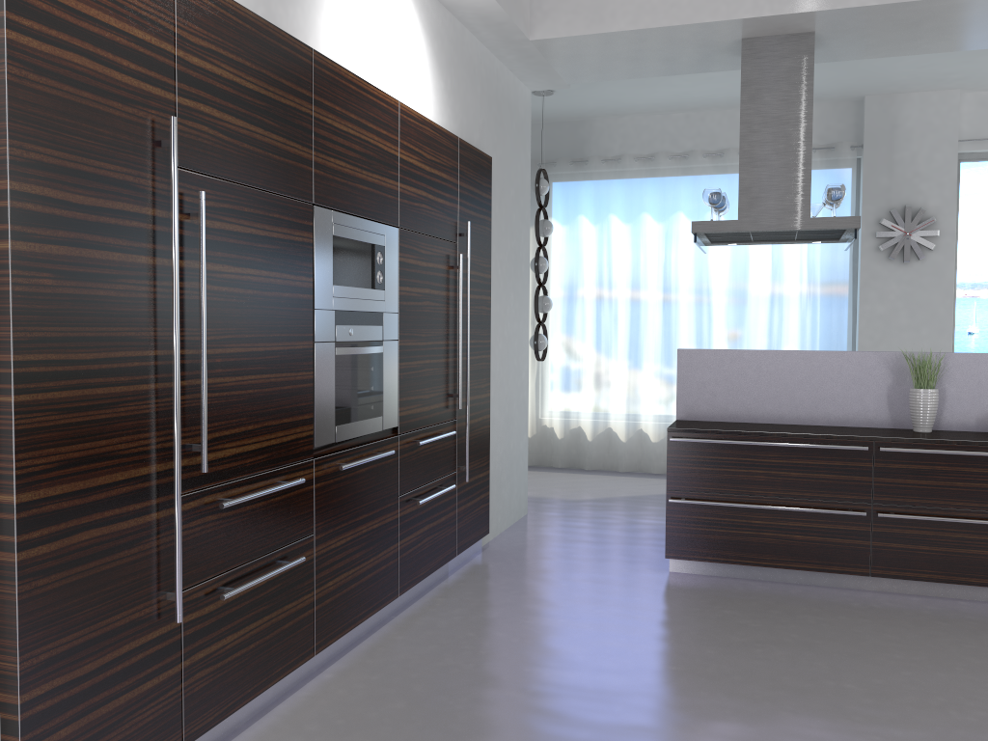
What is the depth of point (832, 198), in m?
5.22
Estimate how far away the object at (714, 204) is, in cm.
547.8
